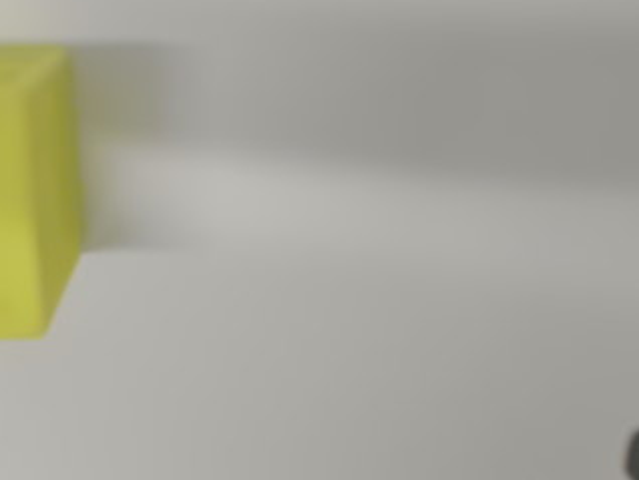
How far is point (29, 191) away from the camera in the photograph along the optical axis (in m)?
0.202

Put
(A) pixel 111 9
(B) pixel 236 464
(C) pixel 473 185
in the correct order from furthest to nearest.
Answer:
(B) pixel 236 464
(C) pixel 473 185
(A) pixel 111 9

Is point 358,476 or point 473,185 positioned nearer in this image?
point 473,185

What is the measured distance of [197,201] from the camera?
25.8cm

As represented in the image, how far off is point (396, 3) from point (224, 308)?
0.090 meters

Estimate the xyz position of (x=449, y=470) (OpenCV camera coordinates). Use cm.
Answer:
(3.5, 6.3, 28.8)

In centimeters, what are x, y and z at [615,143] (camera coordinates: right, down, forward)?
(7.4, -2.4, 26.2)

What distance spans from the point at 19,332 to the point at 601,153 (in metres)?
0.149

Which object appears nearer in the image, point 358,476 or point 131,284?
point 131,284

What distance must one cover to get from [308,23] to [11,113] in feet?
0.266

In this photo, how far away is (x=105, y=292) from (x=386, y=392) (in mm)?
80

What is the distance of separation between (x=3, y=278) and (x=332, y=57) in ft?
0.316

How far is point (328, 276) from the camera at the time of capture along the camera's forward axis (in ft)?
0.876

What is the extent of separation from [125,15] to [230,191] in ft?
0.168

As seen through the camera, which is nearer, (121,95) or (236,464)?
(121,95)

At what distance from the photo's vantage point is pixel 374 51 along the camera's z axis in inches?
9.80

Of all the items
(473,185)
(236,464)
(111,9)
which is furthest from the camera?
(236,464)

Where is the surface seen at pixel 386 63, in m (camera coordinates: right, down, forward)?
(0.017, -0.043, 0.250)

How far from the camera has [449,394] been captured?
281 millimetres

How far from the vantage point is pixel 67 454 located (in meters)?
0.278

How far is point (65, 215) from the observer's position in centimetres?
23.4

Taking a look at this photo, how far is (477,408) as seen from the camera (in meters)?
0.283

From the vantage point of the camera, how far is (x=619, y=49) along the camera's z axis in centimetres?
25.4
